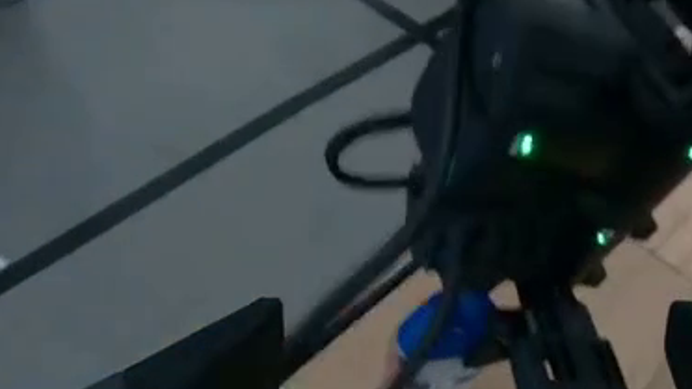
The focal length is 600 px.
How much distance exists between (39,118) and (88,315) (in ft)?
2.477

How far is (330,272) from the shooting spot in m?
1.570

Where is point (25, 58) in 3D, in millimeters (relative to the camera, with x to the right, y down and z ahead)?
(-1040, -442, 2164)

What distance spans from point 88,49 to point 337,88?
2.816ft

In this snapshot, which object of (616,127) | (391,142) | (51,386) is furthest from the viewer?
(391,142)

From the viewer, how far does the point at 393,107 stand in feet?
6.494

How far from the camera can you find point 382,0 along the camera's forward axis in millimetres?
2347

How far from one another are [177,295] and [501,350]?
52.38 inches

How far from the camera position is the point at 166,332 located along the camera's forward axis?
148.1 cm

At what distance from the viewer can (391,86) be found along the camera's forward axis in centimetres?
203.9

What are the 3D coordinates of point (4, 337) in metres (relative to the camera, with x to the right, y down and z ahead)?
(-0.787, 0.337, 1.504)

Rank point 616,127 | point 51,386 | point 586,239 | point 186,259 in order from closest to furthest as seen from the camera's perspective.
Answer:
point 616,127
point 586,239
point 51,386
point 186,259

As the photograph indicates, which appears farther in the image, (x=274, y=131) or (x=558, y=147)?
(x=274, y=131)

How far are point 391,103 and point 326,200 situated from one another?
452 millimetres

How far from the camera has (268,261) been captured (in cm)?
160.1

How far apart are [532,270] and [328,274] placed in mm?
1303

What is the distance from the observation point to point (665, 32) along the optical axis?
0.679 feet

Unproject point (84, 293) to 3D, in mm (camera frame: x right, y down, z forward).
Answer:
(-635, 245, 1571)

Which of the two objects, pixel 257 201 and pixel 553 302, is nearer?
pixel 553 302

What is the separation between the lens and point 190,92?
2044 mm

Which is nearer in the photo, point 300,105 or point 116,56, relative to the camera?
point 300,105

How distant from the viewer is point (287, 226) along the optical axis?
167.7 cm

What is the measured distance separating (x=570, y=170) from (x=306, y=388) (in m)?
0.289
